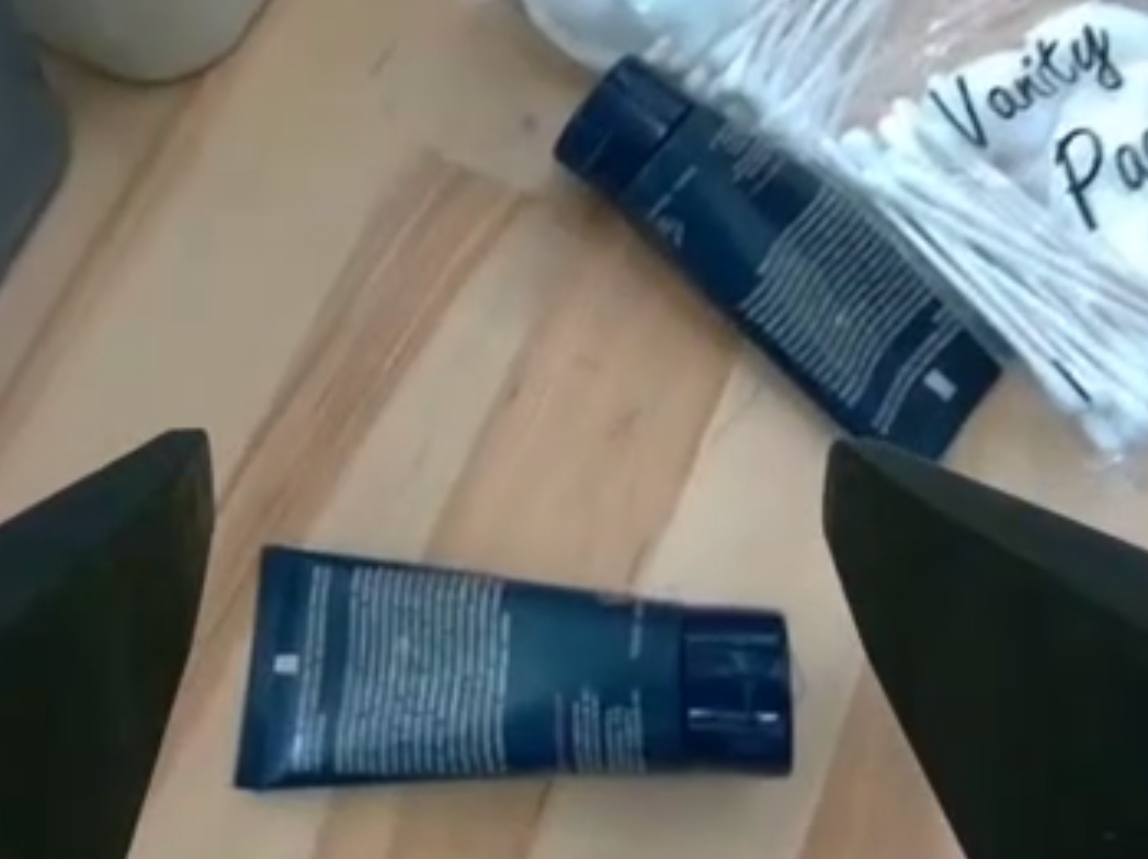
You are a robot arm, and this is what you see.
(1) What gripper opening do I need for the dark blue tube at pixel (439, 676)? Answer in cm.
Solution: 3.3 centimetres
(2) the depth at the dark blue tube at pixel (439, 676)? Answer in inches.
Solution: 7.7 inches
